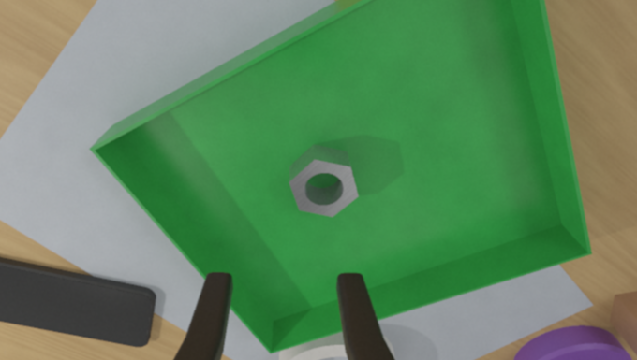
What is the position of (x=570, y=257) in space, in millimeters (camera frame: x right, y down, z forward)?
(162, 51, 272)

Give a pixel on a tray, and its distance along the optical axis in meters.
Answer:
(411,135), 0.251 meters

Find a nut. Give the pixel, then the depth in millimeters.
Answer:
(326, 195), 260 millimeters

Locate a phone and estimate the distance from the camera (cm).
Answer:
(56, 299), 31.0 cm

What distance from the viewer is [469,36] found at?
8.71 inches

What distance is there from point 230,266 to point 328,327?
0.293ft

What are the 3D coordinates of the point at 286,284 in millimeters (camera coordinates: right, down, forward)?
(-27, 85, 317)

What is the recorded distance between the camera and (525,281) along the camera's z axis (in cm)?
32.8

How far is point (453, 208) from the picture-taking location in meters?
0.28

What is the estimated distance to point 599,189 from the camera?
0.28 metres

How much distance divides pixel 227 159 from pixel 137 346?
214 mm

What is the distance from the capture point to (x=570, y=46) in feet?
0.76

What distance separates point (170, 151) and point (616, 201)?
1.003ft

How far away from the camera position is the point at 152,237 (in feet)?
0.95

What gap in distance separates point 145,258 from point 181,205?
0.07m

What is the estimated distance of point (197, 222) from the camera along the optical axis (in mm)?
280

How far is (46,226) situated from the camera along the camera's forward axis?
0.28 metres
